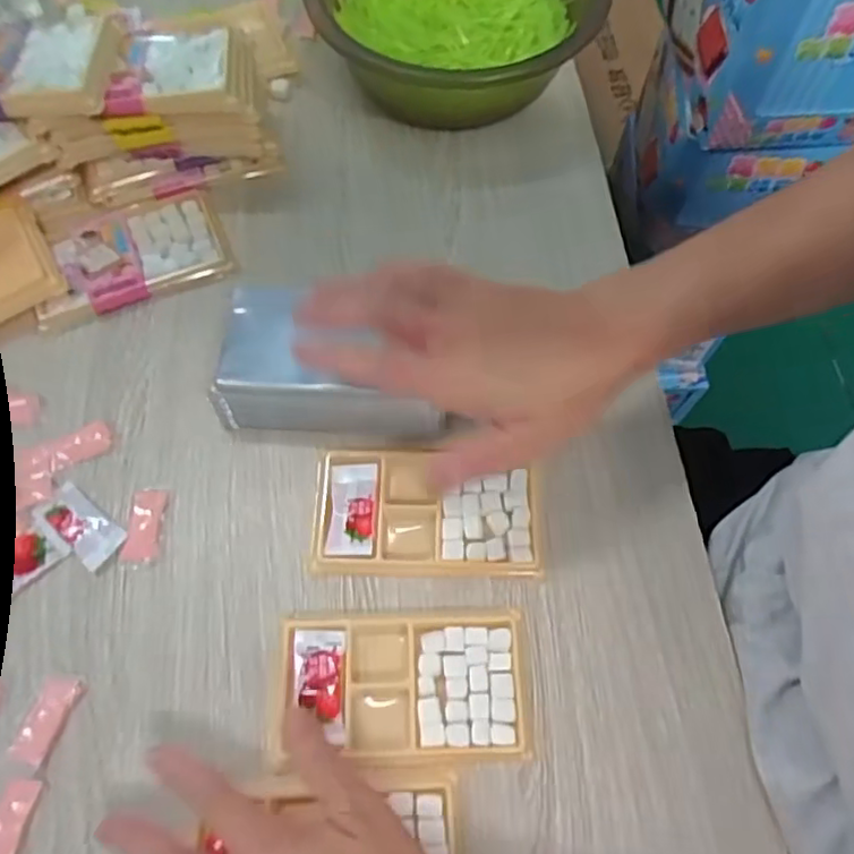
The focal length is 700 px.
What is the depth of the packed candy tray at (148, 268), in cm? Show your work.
Endpoints: (35, 310), (231, 248)
Real span ≈ 14.2 cm
Span in the image = √((231 − 35)² + (310 − 248)²) = 206 px
Distance from the camera = focal length × real span ÷ span in the image = 700 × 14.2 ÷ 206 = 48.3 cm
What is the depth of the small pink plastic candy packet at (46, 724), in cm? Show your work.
Endpoints: (69, 677), (21, 764)
Real span ≈ 5.2 cm
Span in the image = √((69 − 21)² + (764 − 677)²) = 99 px
Distance from the camera = focal length × real span ÷ span in the image = 700 × 5.2 ÷ 99 = 36.8 cm
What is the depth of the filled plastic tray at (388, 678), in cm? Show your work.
Endpoints: (276, 694), (529, 681)
Real span ≈ 13.7 cm
Span in the image = √((529 − 276)² + (694 − 681)²) = 253 px
Distance from the camera = focal length × real span ÷ span in the image = 700 × 13.7 ÷ 253 = 37.9 cm
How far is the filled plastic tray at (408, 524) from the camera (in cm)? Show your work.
Endpoints: (314, 515), (540, 518)
Real span ≈ 13.4 cm
Span in the image = √((540 − 314)² + (518 − 515)²) = 226 px
Distance from the camera = focal length × real span ÷ span in the image = 700 × 13.4 ÷ 226 = 41.5 cm
